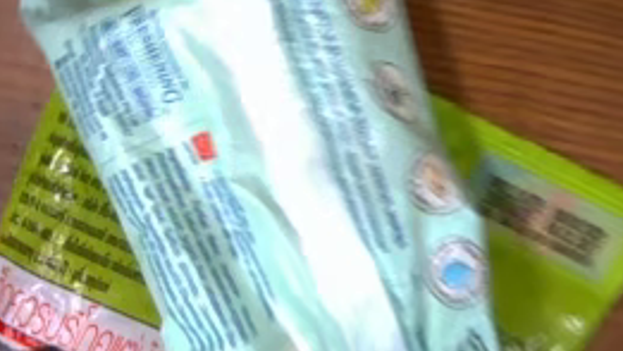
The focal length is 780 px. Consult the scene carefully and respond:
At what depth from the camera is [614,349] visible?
19.3 cm

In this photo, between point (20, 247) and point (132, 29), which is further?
point (20, 247)

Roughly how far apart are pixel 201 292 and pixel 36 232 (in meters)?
0.045

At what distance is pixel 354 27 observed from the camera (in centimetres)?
15.1

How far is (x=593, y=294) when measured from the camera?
7.42 inches

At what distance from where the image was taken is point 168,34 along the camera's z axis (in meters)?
0.151

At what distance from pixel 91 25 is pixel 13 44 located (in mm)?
46

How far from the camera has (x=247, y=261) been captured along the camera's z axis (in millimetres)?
157

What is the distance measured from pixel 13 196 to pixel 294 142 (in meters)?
0.071

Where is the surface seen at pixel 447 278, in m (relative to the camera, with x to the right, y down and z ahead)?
(0.028, 0.020, 0.155)

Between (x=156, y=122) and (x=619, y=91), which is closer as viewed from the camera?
(x=156, y=122)

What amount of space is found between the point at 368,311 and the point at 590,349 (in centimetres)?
7.2

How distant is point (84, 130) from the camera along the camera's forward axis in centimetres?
15.8

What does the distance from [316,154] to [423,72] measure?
0.155 feet

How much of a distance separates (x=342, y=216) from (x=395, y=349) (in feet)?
0.096

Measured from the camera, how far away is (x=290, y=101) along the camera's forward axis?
15.0cm

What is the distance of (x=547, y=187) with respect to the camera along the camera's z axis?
186 mm

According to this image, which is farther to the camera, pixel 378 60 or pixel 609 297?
pixel 609 297

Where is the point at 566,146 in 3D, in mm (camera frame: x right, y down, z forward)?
(63, -7, 186)

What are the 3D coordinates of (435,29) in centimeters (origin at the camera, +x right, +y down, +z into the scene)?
(3.0, -3.5, 18.3)

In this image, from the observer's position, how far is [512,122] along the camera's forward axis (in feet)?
0.609
